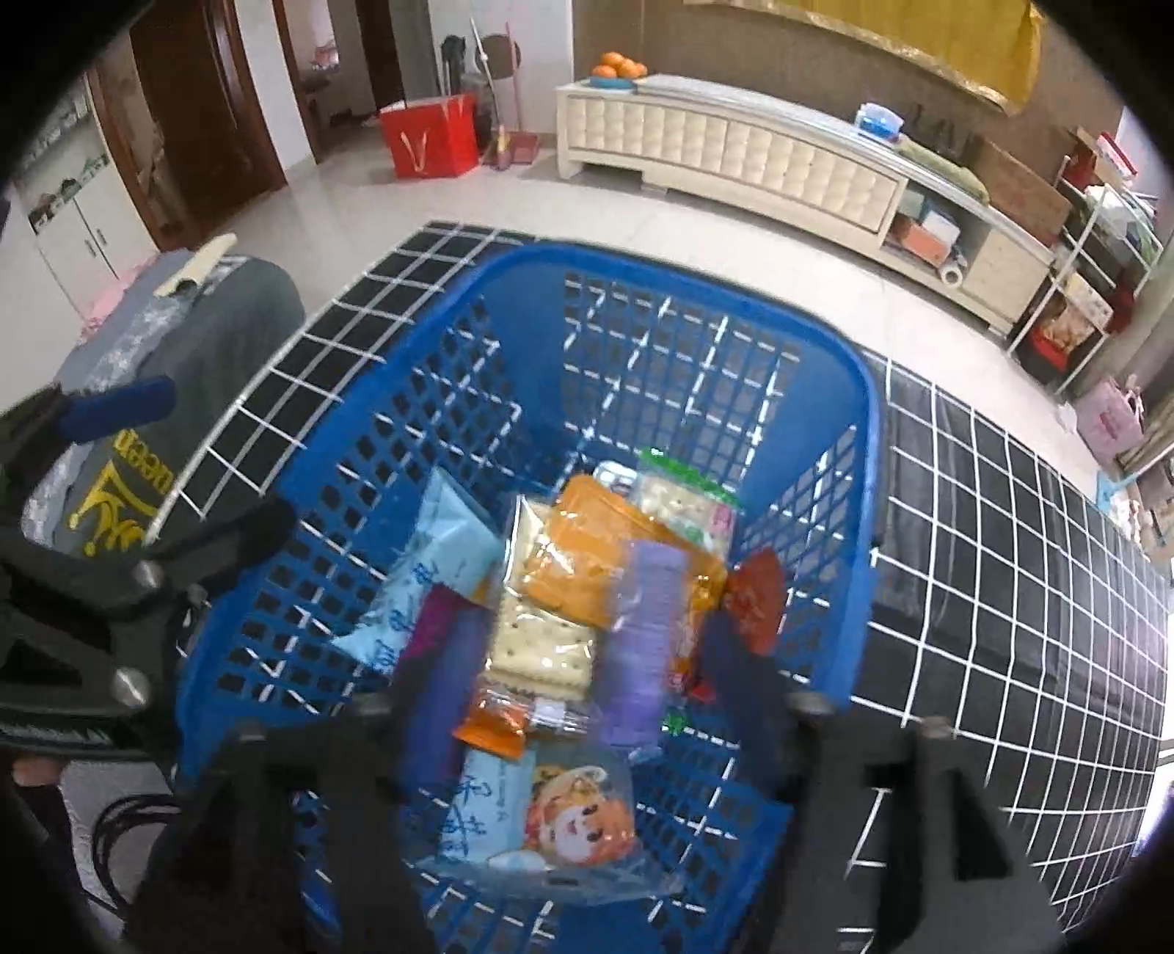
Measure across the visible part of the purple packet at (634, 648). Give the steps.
True size ≈ 3.0 cm
Endpoints: (602, 641), (677, 659)
Size in pixels = √((677 - 602)² + (659 - 641)²) = 77 px
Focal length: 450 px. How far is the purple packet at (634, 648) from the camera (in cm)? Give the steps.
Depth = focal length × true size / size in pixels = 450 × 3.0 / 77 = 17.5 cm
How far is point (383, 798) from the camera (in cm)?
5.2
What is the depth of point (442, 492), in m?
0.18
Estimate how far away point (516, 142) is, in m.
1.45
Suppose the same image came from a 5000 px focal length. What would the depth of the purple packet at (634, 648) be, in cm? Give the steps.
Depth = focal length × true size / size in pixels = 5000 × 3.0 / 77 = 194.8 cm
